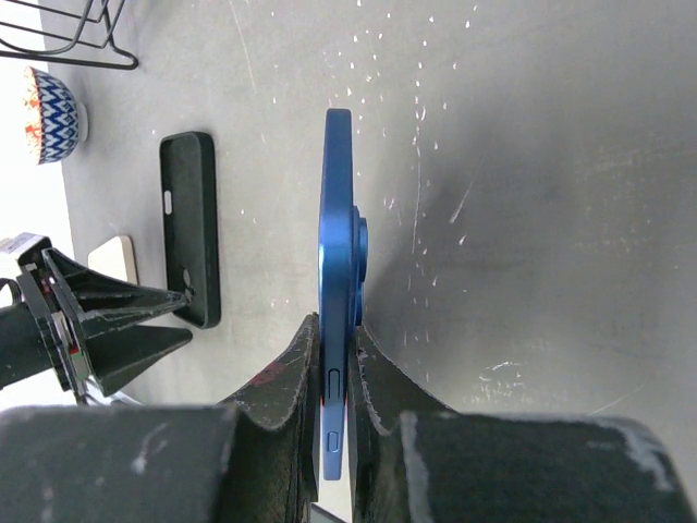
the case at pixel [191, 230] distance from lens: 35.4 cm
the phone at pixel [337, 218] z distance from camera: 9.9 cm
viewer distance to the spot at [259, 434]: 3.3 cm
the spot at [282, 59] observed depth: 24.2 cm
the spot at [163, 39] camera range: 35.5 cm
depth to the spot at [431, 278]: 18.4 cm
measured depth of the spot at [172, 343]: 37.2 cm
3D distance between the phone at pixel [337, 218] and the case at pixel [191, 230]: 28.6 cm
